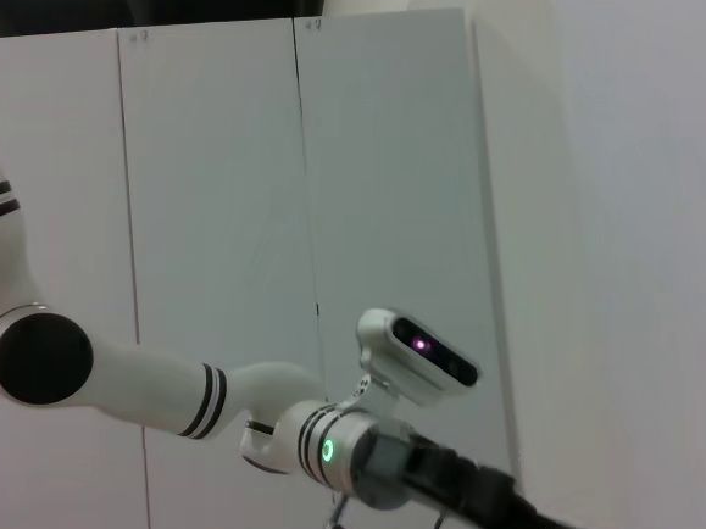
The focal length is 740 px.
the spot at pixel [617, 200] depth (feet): 3.1
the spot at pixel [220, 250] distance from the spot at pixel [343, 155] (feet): 1.0
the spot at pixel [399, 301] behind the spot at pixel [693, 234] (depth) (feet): 2.1
